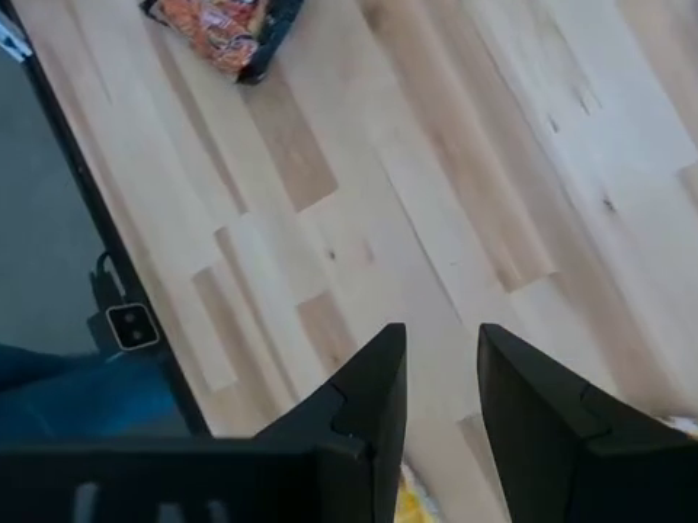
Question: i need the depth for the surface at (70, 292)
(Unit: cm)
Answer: 151.8 cm

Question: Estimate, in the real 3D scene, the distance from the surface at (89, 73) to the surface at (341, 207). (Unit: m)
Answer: 0.303 m

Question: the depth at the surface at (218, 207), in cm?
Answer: 45.9 cm

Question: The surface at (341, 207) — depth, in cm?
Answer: 42.0 cm

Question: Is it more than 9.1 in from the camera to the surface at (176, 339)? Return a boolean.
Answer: True

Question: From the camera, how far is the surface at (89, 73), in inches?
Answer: 19.8 in

